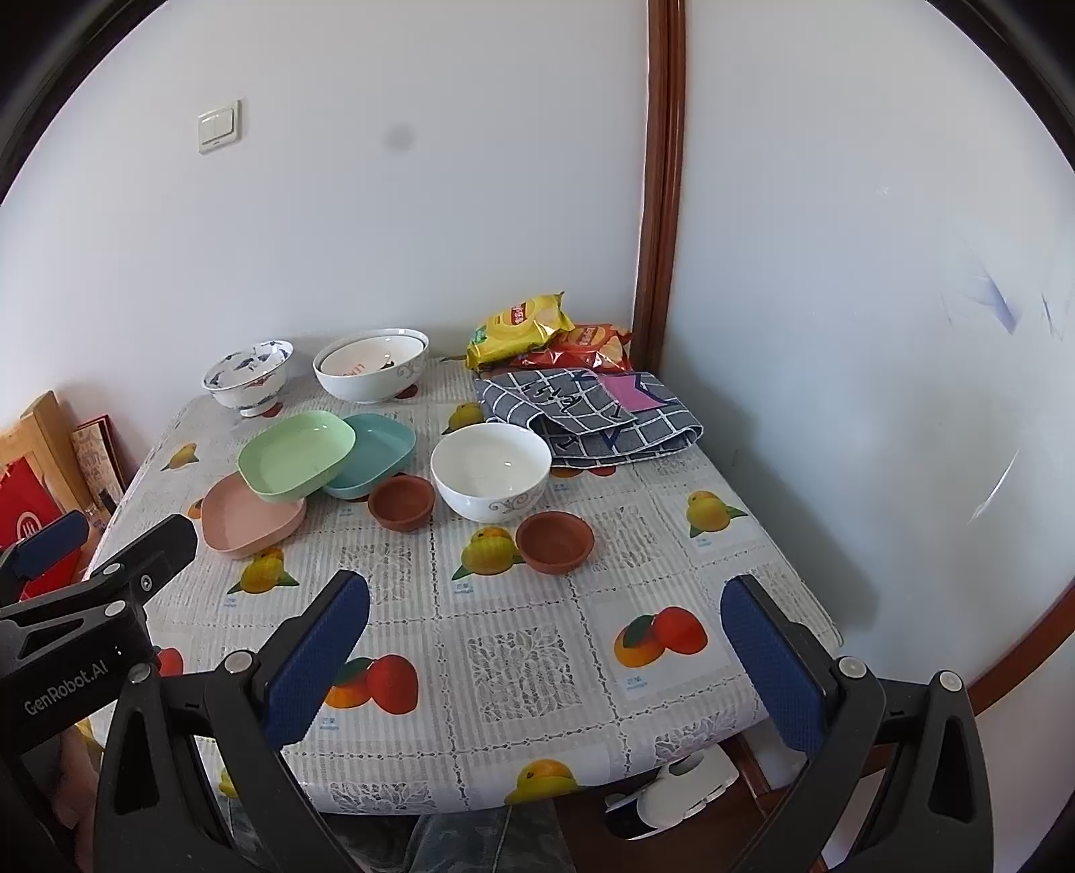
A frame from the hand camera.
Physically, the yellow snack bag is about 6.5 in in length.
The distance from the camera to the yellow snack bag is 25.0 in.
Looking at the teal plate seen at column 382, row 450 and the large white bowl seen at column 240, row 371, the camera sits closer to the teal plate.
